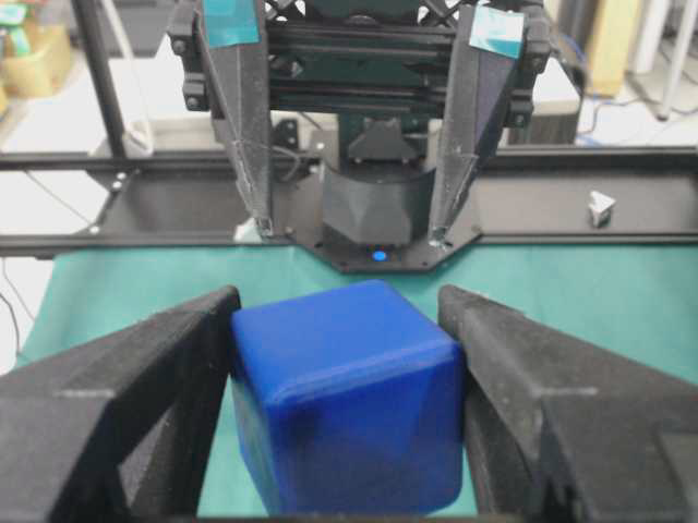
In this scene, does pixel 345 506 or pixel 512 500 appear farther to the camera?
pixel 345 506

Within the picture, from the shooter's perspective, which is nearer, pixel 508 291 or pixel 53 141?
pixel 508 291

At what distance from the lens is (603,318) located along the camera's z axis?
63.1 cm

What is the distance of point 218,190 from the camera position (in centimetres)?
78.9

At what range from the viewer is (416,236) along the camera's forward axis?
68.3 cm

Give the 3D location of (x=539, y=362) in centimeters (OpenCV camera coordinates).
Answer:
(2.8, 1.3, 10.1)

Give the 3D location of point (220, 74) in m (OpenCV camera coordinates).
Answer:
(-0.046, -0.075, 0.268)

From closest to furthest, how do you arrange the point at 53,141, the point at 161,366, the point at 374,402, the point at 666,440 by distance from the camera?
the point at 666,440, the point at 161,366, the point at 374,402, the point at 53,141

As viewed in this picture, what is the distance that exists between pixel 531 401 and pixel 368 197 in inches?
22.19

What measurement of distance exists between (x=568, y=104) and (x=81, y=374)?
3.097 ft

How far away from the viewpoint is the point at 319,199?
0.735 meters

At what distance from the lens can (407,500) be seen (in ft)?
0.476

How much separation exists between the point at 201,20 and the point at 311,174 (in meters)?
0.489

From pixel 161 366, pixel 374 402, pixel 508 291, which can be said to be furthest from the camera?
pixel 508 291

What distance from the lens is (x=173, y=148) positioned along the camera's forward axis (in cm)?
82.7

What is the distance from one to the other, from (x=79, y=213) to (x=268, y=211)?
0.594 meters

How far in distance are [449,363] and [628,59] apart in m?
2.023

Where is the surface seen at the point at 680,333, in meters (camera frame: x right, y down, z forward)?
(0.292, 0.053, 0.616)

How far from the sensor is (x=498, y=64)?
271 millimetres

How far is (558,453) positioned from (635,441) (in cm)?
1.0

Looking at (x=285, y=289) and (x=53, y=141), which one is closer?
(x=285, y=289)

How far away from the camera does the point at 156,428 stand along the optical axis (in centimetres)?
12.6

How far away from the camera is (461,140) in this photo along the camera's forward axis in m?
0.255
